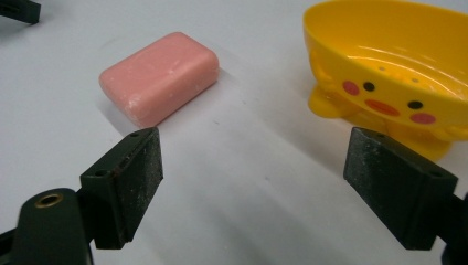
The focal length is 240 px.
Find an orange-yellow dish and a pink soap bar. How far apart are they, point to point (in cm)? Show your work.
Orange-yellow dish: at (387, 45), depth ≈ 15.6 cm
Pink soap bar: at (160, 77), depth ≈ 16.4 cm
Offset in the image plane ≈ 15.2 cm
Depth offset = 16.4 - 15.6 = 0.8 cm
Straight-line distance = √(offset in the image plane² + depth offset²) = √(15.2² + 0.8²) = 15.2 cm
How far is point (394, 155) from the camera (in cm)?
7.3
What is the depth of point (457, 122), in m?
0.106
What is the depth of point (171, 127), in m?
0.173
